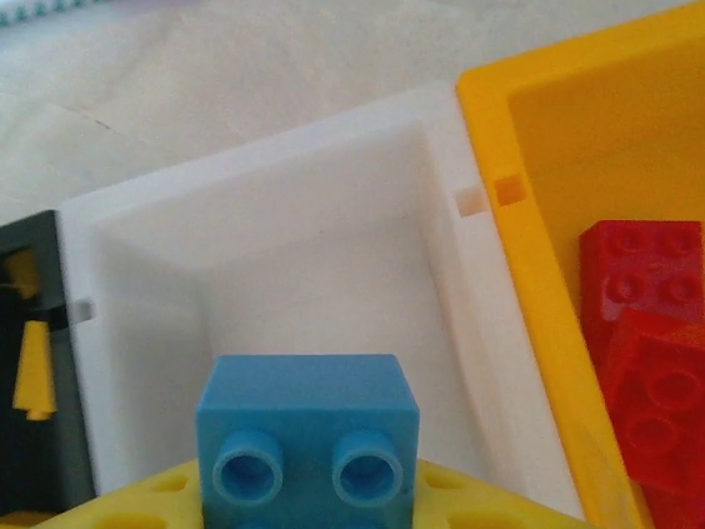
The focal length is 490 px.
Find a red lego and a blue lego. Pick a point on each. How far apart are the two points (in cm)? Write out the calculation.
Red lego: pixel (653, 363), depth ≈ 14.4 cm
Blue lego: pixel (306, 438), depth ≈ 6.9 cm
Difference in the image plane ≈ 10.4 cm
Depth difference = 14.4 - 6.9 = 7.5 cm
Total distance = √(difference in the image plane² + depth difference²) = √(10.4² + 7.5²) = 12.8 cm
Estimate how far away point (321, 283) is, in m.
0.206
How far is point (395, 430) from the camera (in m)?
0.069
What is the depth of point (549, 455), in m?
0.114
